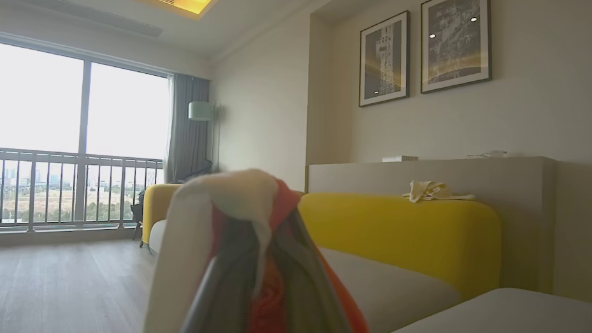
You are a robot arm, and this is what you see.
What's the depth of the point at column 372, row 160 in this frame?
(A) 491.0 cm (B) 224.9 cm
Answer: (B)
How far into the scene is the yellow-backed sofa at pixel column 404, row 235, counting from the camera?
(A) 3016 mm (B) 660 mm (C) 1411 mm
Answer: (C)
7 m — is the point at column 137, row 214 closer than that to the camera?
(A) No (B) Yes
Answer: (B)
